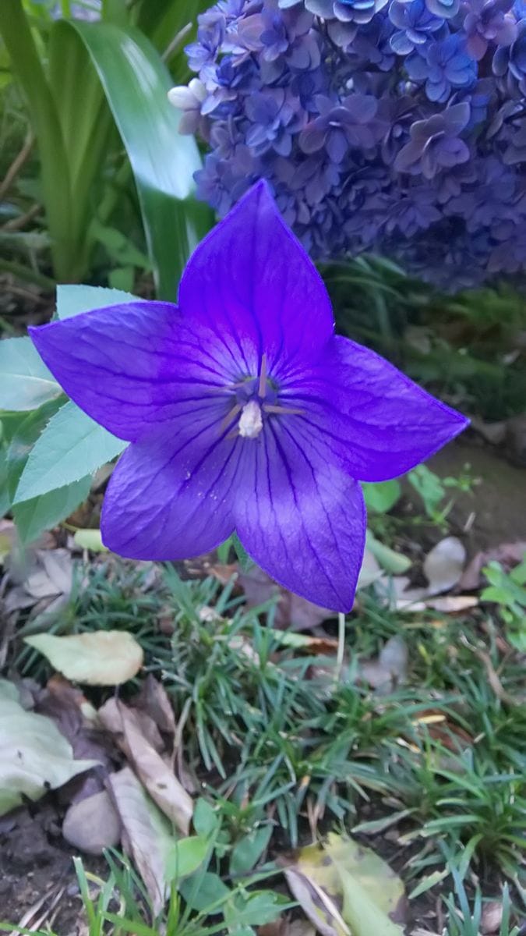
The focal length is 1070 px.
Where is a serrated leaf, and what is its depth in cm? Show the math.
Location: (92, 656)
Edges: (26, 641), (141, 661)
Size in pixels = sqrt((141 - 26)**2 + (661 - 641)**2) = 117 px
Real size ~ 3.0 cm
Depth = focal length * real size / size in pixels = 1070 * 3.0 / 117 = 27.4 cm
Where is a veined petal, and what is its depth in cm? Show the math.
Location: (130, 364)
Edges: (37, 347), (231, 379)
Size in pixels = sqrt((231 - 37)**2 + (379 - 347)**2) = 197 px
Real size ~ 3.4 cm
Depth = focal length * real size / size in pixels = 1070 * 3.4 / 197 = 18.5 cm
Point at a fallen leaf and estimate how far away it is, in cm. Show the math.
Location: (144, 834)
Edges: (124, 768), (161, 909)
Size in pixels = sqrt((161 - 124)**2 + (909 - 768)**2) = 146 px
Real size ~ 3.4 cm
Depth = focal length * real size / size in pixels = 1070 * 3.4 / 146 = 24.9 cm
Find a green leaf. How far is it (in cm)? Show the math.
Location: (150, 144)
Edges: (114, 24), (174, 298)
Size in pixels = sqrt((174 - 114)**2 + (298 - 24)**2) = 280 px
Real size ~ 7.8 cm
Depth = focal length * real size / size in pixels = 1070 * 7.8 / 280 = 29.8 cm
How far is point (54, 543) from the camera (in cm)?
32.0
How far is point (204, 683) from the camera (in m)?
0.28
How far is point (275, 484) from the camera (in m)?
0.20
